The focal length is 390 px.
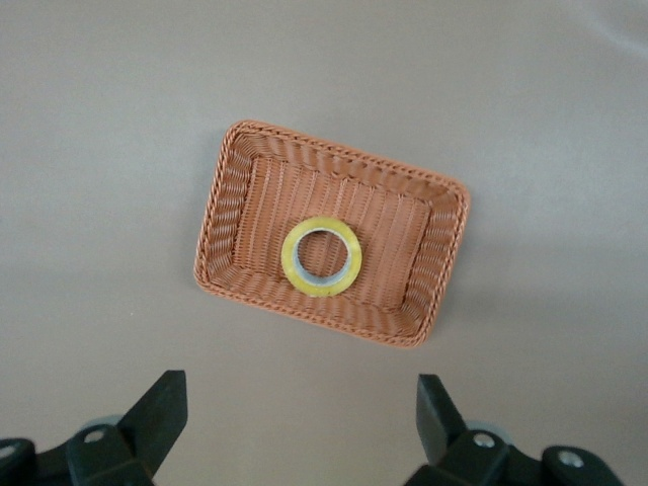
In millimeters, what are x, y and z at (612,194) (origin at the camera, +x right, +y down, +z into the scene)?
(429, -79, 586)

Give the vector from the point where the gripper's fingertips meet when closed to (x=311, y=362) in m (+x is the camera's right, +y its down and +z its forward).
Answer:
(-0.015, 0.122, 0.463)

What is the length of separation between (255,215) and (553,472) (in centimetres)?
53.7

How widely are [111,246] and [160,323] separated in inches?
5.59

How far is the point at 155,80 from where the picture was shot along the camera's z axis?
0.576 meters

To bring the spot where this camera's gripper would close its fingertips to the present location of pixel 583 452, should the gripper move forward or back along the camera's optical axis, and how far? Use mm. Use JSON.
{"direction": "back", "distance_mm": 65}

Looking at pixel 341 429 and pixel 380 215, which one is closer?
pixel 380 215

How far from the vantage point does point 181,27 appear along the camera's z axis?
56.6cm

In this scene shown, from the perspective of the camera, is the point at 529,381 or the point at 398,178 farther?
the point at 529,381

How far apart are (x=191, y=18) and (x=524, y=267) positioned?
0.620 m

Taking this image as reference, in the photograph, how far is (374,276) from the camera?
23.80 inches

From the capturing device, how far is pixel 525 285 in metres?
0.605

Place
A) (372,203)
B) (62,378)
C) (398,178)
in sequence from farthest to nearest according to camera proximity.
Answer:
(62,378) → (372,203) → (398,178)

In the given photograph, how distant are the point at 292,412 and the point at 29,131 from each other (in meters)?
0.595

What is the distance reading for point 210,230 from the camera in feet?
1.779

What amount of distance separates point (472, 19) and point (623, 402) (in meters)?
0.638

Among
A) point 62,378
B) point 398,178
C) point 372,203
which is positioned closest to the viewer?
point 398,178

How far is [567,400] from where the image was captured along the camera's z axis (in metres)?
0.626

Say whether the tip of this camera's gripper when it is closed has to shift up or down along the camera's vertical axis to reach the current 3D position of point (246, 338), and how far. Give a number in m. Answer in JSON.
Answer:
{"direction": "down", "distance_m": 0.083}

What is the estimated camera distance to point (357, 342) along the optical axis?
621 millimetres

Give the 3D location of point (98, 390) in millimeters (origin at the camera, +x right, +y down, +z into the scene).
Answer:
(-375, 234, 638)

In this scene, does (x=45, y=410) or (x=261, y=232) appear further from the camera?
(x=45, y=410)

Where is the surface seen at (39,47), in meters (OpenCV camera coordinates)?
(-0.422, -0.294, 0.573)

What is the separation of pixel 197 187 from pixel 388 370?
411 mm

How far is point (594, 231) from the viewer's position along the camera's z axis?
23.34 inches

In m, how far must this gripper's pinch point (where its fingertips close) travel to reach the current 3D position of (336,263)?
0.442

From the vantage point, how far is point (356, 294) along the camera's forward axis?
0.609 metres
